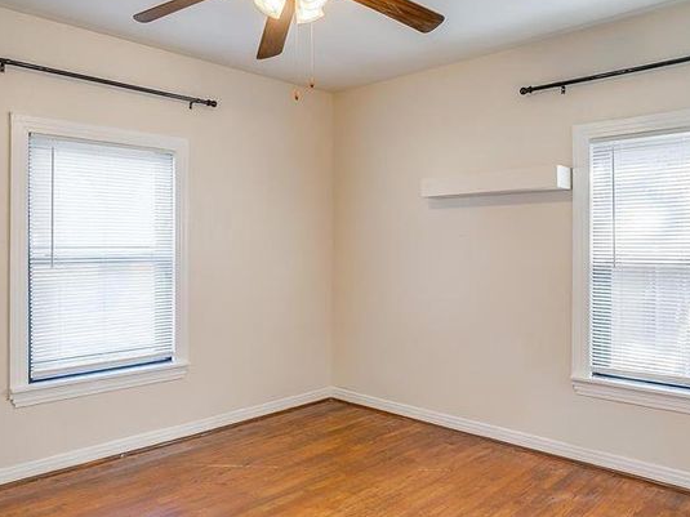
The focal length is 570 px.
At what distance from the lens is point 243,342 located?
451cm

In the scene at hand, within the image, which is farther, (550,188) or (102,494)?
(550,188)

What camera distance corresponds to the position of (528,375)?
4100 mm

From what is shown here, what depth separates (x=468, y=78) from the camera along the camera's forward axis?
4364 millimetres

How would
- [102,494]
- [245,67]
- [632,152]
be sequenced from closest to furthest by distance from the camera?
[102,494], [632,152], [245,67]

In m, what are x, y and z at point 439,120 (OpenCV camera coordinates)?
(0.72, -1.08, 4.54)

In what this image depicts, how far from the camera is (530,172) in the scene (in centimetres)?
389

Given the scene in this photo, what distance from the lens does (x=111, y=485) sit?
127 inches

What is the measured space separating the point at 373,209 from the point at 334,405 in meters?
1.74

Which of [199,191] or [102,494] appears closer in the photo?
[102,494]

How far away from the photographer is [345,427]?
4.46 meters

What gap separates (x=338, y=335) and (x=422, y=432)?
1235 mm

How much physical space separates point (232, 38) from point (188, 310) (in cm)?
192

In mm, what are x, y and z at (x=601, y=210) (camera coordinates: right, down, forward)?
(1591, -303, 3783)

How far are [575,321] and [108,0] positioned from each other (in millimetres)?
3438

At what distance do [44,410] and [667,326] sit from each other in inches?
147

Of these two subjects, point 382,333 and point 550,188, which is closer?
point 550,188

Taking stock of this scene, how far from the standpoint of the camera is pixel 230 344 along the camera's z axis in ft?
14.5

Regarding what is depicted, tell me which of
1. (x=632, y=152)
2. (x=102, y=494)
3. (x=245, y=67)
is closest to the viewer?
(x=102, y=494)

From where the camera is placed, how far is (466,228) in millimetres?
4393

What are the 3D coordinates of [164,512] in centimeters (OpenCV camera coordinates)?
(-94, 132, 292)

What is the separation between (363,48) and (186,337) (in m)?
2.41

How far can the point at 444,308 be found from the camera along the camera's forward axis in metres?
4.53
